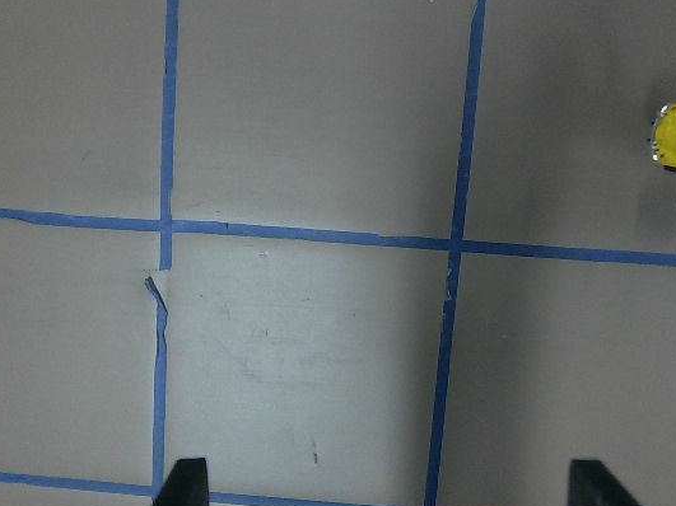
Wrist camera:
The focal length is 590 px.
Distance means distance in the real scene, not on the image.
How far is the spot at [233, 118] located from the spot at [228, 462]?
Answer: 29.7 centimetres
How far is the spot at [358, 188] located from the spot at [438, 426]?
Answer: 21.5 centimetres
How far is the spot at [452, 413] located from the spot at [218, 153]?
Answer: 29.6 centimetres
Report the depth value at the spot at [438, 426].
Answer: 50.7 centimetres
distance camera the spot at [452, 413]
Answer: 50.5 centimetres
How far is the spot at [358, 188] from where the picture was taken?
Answer: 48.5 centimetres
How far back from the lens is the spot at [218, 153]?
Answer: 48.6 centimetres
How far does the spot at [228, 462] lie from the point of view of this shot?
Answer: 51.9 centimetres
